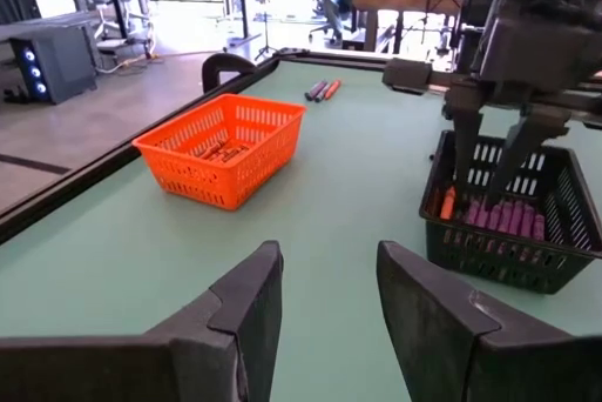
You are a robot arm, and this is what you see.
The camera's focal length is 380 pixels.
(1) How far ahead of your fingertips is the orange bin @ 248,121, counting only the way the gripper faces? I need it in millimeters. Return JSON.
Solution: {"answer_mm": 372}
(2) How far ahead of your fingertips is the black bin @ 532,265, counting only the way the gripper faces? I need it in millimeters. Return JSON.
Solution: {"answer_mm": 144}
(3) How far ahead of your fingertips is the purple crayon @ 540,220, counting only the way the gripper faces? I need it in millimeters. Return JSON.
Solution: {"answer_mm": 213}
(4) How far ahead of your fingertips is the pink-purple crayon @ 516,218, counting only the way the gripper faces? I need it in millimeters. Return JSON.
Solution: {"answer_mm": 224}
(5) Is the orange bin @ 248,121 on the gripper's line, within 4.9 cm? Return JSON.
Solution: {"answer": false}
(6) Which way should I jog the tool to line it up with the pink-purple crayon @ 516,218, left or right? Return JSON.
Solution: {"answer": "right"}
